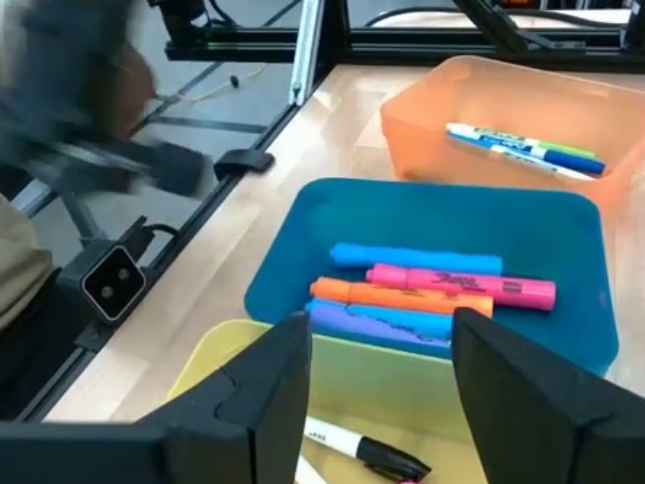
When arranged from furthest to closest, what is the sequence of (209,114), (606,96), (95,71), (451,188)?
(209,114) → (606,96) → (451,188) → (95,71)

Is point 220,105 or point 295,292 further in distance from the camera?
point 220,105

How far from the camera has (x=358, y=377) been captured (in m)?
0.246

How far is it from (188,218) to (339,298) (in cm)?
19.0

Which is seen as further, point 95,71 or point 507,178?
point 507,178

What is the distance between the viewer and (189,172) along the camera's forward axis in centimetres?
25.6

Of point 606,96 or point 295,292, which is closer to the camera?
point 295,292

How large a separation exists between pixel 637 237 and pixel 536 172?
0.095 m

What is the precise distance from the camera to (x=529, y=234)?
11.70 inches

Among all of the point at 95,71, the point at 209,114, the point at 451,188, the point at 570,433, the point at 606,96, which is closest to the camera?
the point at 570,433

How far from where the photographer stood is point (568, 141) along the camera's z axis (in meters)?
0.410

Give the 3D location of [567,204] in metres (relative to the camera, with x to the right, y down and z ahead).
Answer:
(0.145, -0.022, 0.273)

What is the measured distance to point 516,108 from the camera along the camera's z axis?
0.425 metres

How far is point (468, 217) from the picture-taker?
309 millimetres

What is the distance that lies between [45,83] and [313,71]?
0.383 m

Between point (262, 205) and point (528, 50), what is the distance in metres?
0.354

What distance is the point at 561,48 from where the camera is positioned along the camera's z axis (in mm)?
511

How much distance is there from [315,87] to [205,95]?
2.120 m

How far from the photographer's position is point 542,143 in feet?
1.266

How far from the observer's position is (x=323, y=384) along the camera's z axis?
0.858 ft

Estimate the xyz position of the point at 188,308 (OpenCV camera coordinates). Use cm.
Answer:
(-10.0, 5.0, 35.1)

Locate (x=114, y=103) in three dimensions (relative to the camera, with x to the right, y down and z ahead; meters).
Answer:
(-0.111, -0.073, 0.251)

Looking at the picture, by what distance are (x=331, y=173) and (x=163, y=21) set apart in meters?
0.425
